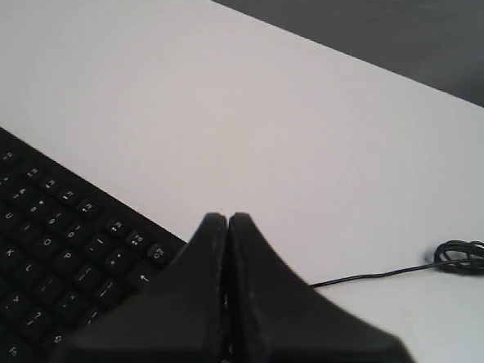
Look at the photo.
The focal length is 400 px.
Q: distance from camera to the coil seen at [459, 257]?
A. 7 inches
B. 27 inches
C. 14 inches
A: C
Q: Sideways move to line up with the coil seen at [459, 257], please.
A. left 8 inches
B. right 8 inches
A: B
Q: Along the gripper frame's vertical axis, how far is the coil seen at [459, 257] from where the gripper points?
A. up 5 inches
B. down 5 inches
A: B
